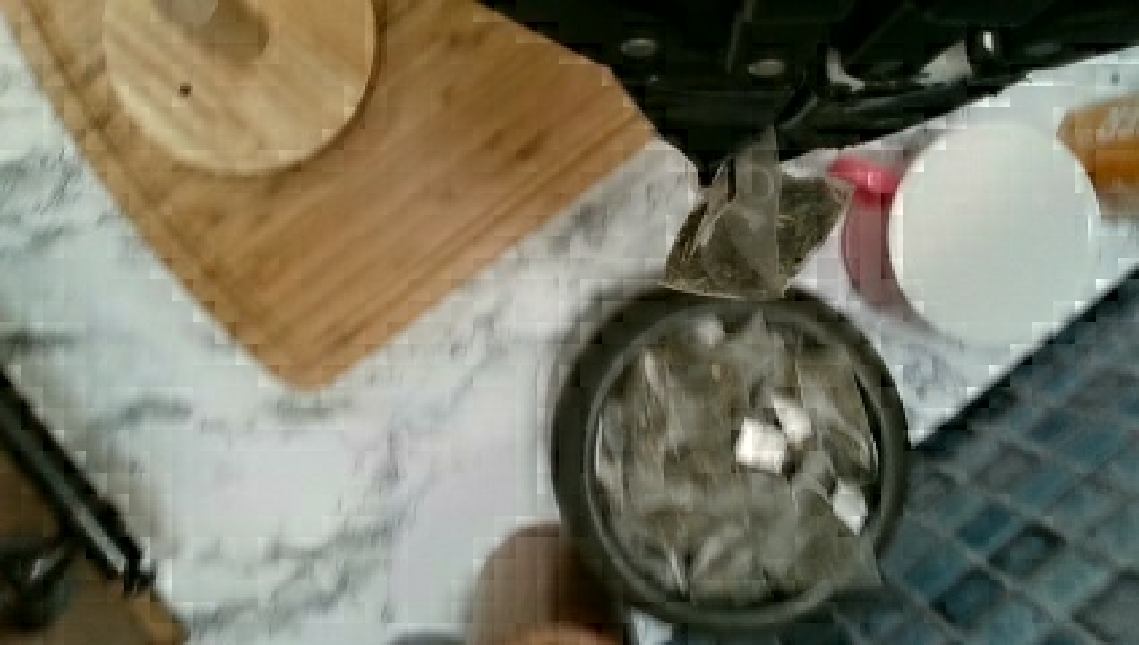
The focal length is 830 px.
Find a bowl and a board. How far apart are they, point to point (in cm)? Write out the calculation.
Bowl: at (581, 444), depth ≈ 35.5 cm
Board: at (404, 202), depth ≈ 47.2 cm
Gap across the image ≈ 15.6 cm
Depth gap = 47.2 − 35.5 = 11.7 cm
Straight-line distance = √(gap across the image² + depth gap²) = √(15.6² + 11.7²) = 19.5 cm
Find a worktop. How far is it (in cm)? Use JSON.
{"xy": [390, 444], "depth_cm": 49.5}
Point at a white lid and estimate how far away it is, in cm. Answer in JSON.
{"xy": [995, 229], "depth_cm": 41.8}
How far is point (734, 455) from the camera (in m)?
0.36
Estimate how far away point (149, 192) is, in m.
0.47
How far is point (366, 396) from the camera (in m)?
0.49
